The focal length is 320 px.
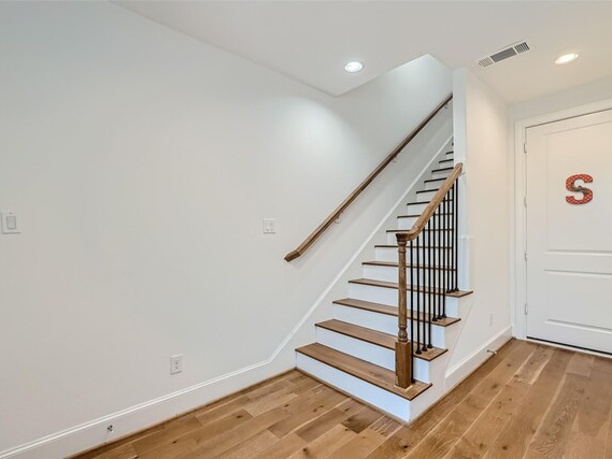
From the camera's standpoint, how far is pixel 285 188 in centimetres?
252

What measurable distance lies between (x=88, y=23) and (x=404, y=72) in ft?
10.2

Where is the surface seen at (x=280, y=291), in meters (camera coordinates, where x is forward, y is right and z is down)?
(2.49, -0.20, 0.49)

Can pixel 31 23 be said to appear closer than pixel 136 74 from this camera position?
Yes

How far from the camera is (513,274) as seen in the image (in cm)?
319

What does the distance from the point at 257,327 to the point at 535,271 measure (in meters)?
2.71

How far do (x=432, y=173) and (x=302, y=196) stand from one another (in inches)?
79.3

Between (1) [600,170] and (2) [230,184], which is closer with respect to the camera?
(2) [230,184]

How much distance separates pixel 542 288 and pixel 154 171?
11.5 feet

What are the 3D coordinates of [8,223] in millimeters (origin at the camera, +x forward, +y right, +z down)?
(1477, -1386, -31)

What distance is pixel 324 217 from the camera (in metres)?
2.78

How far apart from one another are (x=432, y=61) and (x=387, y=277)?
3.02m

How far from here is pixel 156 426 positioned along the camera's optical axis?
6.10 feet

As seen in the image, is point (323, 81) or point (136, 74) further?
point (323, 81)

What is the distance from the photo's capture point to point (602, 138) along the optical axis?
8.87 ft

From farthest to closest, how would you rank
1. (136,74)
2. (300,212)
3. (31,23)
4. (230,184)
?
(300,212), (230,184), (136,74), (31,23)

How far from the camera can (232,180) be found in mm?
2221

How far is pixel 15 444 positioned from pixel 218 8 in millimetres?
2428

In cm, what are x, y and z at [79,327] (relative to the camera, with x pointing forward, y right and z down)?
(165, -118, 51)

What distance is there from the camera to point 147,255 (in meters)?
1.87

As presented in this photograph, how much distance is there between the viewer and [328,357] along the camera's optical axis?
2.38 meters

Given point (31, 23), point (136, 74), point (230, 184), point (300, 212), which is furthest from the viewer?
point (300, 212)

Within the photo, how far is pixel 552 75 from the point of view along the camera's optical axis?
2.59 metres
